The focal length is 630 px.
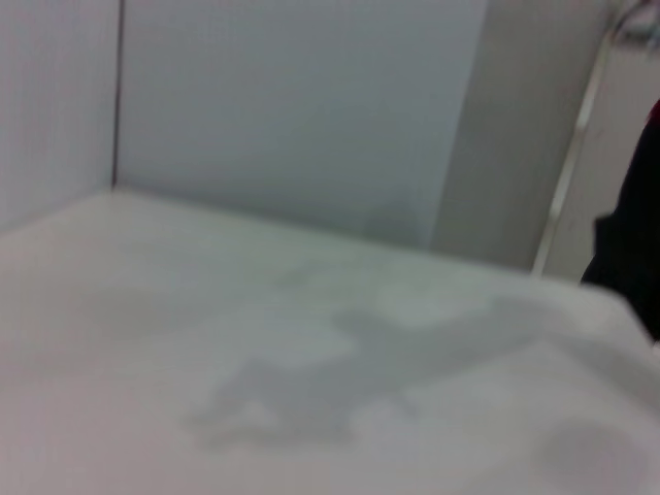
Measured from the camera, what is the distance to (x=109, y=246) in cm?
61.0

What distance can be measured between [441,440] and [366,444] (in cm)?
5.0

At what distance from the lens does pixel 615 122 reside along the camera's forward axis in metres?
1.635

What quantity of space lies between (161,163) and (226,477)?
0.500m

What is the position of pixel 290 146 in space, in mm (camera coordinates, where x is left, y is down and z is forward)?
(39, -122, 738)

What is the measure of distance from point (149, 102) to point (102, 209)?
13.7 centimetres

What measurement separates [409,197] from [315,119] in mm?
145

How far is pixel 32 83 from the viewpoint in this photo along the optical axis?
1.917ft

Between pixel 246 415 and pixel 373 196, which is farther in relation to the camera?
pixel 373 196

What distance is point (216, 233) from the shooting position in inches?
27.25

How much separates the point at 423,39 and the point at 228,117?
0.236m

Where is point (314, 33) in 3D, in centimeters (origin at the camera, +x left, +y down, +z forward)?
(1.0, -23.9, 69.6)

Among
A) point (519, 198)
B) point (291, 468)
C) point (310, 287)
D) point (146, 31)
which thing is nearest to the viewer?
point (291, 468)

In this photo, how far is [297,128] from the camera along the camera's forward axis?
0.731 metres

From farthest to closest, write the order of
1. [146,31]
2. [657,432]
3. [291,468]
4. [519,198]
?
1. [519,198]
2. [146,31]
3. [657,432]
4. [291,468]

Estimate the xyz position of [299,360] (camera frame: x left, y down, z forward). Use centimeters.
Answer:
(1.7, 8.1, 45.9)

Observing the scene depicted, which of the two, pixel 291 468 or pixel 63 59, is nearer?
pixel 291 468

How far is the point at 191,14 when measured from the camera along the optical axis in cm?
70.0

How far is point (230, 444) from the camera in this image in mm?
359

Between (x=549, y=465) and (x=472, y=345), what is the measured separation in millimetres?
147

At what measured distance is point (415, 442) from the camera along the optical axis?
0.385 metres

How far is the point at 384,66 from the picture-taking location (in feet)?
2.300
